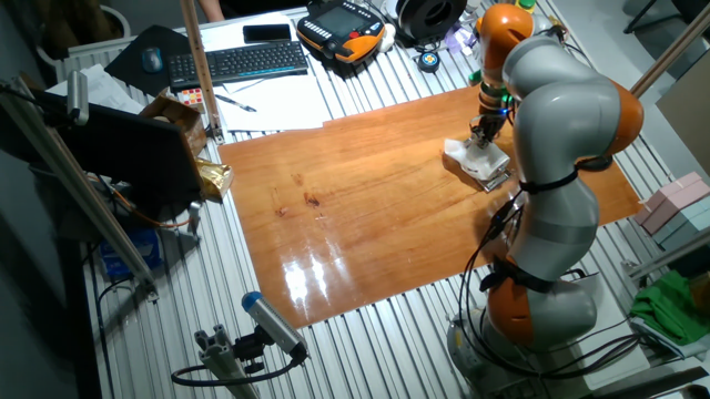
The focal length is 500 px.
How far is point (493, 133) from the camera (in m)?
1.480
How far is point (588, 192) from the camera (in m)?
0.903
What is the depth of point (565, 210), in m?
0.897
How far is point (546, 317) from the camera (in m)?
0.953
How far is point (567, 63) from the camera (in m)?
0.970
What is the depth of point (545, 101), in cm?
85.7
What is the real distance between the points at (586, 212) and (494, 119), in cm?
53.7
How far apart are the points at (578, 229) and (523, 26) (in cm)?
50.9
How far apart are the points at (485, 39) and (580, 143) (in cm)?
45.5
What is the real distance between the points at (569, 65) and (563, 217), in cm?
29.8
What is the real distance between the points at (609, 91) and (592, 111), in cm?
5.7
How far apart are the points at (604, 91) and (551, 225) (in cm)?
24.8
